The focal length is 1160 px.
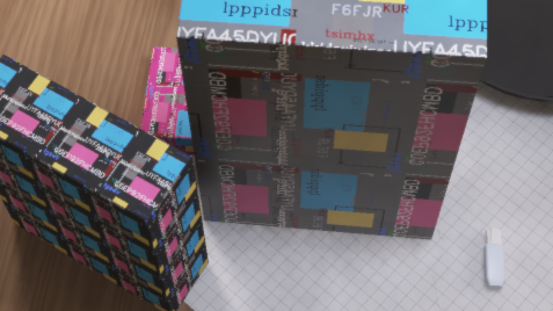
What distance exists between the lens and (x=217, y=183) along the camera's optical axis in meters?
0.953

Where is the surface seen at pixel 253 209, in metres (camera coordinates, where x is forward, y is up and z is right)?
(0.994, -0.046, -0.020)

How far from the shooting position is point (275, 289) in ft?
3.279

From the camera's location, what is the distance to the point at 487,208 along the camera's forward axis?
1032 mm

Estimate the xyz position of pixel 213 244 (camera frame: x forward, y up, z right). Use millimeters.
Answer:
(1018, -78, -55)

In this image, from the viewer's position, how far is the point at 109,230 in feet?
2.853

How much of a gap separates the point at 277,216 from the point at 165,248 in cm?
15.8

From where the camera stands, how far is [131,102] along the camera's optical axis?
42.54 inches

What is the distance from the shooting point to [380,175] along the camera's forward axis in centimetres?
91.2

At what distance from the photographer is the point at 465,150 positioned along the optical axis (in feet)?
3.468

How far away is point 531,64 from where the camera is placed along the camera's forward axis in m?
1.091

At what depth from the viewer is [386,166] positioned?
897 mm

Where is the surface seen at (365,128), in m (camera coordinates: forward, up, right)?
(0.843, 0.020, 0.064)
